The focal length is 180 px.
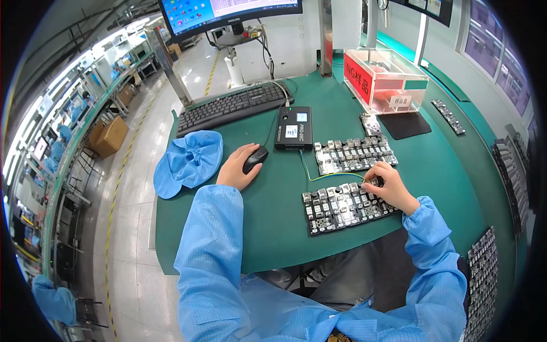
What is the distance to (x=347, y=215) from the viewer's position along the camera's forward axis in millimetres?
346

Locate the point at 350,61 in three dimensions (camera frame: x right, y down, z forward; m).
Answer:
(0.293, -0.407, 0.521)

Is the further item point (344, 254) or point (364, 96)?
point (344, 254)

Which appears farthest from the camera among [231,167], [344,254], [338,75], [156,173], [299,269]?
[299,269]

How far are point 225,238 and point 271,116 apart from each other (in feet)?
1.245

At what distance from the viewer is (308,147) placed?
45.0 centimetres

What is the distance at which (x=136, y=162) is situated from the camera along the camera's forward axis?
161.5 cm

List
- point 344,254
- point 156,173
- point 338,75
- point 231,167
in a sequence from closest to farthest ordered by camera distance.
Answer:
point 231,167, point 156,173, point 344,254, point 338,75

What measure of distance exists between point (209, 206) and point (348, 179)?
12.76 inches

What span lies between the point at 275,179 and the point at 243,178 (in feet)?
0.268

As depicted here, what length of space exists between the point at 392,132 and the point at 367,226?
346 millimetres

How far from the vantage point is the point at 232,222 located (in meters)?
0.349

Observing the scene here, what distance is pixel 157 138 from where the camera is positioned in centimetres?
184.6

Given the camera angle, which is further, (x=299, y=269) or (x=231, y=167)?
(x=299, y=269)

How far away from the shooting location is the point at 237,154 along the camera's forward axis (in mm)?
419

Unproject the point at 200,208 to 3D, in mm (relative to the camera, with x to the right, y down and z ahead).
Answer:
(-158, 87, 359)

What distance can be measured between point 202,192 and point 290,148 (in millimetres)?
248

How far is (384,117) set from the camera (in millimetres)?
507

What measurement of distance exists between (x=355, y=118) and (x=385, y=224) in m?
0.343

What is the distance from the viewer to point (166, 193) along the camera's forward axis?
45.4 cm

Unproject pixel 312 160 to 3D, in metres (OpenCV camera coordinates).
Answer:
(0.103, -0.024, 0.443)

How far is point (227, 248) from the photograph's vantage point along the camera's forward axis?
329 millimetres

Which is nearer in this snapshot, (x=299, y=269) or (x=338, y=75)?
(x=338, y=75)
